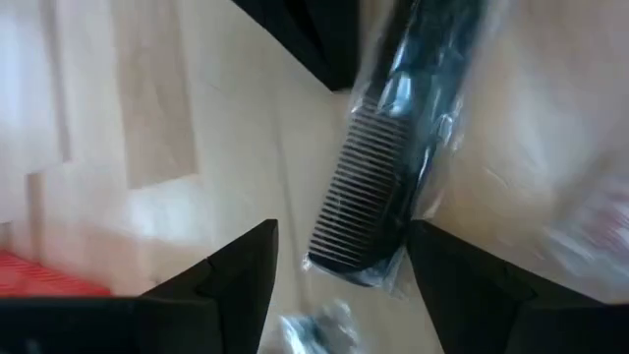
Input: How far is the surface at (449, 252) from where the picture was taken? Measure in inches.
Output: About 3.1 in.
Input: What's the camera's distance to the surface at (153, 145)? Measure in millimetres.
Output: Roughly 153 mm.
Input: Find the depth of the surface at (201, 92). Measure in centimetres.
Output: 14.3 cm from the camera.
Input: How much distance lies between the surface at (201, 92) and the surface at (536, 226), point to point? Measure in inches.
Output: About 5.4 in.
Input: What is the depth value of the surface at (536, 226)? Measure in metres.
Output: Maybe 0.093 m.
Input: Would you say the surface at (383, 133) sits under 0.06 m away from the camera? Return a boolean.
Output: false
